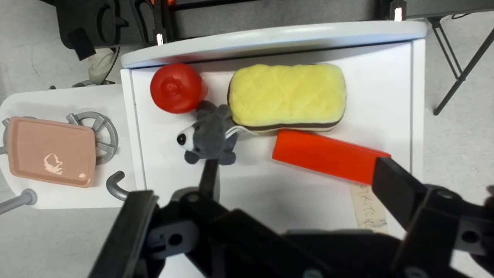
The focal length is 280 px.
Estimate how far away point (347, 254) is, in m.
0.087
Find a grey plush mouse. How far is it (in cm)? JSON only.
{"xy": [212, 133], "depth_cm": 20.5}
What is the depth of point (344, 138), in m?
0.242
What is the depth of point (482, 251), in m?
0.113
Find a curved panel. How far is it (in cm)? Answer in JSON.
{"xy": [278, 38], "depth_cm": 18.9}
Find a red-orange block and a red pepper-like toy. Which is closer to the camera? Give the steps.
Red-orange block: at (328, 154), depth ~ 23.3 cm
Red pepper-like toy: at (175, 89), depth ~ 20.7 cm
Compare the depths: 20.7 < 23.3
Closer: red pepper-like toy
